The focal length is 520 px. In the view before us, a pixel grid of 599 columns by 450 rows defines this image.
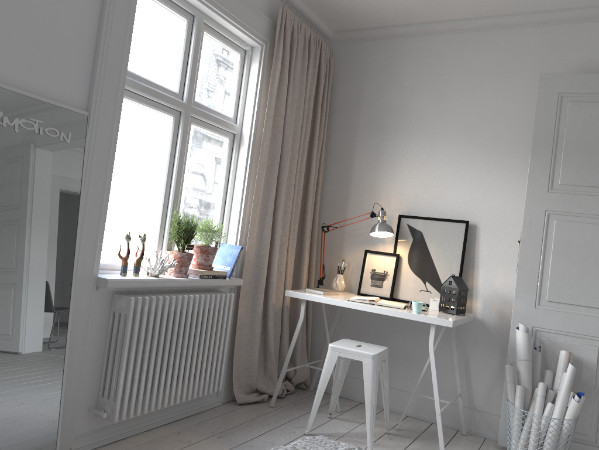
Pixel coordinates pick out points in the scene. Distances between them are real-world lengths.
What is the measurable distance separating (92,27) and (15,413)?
164cm

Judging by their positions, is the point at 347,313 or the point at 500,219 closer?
the point at 500,219

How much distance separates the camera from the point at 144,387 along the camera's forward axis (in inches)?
104

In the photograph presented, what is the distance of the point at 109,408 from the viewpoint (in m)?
2.47

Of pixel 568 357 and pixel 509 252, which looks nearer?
pixel 568 357

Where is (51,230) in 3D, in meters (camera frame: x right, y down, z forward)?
(-1.03, 0.03, 2.15)

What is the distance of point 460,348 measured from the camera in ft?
11.5

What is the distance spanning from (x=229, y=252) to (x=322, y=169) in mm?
1137

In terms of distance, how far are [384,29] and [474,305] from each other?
6.96 ft

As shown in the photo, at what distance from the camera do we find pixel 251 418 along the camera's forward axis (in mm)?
3164

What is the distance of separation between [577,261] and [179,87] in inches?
101

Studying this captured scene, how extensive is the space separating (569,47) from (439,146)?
1.01 metres

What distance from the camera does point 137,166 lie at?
275cm

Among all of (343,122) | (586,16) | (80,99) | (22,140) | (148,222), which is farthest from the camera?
(343,122)

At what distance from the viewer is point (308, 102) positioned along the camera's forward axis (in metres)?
3.84

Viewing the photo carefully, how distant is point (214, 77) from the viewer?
10.6 ft

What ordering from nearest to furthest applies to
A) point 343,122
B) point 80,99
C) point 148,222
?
point 80,99
point 148,222
point 343,122

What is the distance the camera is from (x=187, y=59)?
9.73 ft

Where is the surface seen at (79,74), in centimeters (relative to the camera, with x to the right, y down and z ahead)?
(-96, -65, 226)

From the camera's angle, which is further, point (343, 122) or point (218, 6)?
point (343, 122)

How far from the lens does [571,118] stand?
319 cm

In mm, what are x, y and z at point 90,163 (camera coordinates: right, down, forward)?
(-937, -268, 2325)

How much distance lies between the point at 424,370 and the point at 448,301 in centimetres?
47
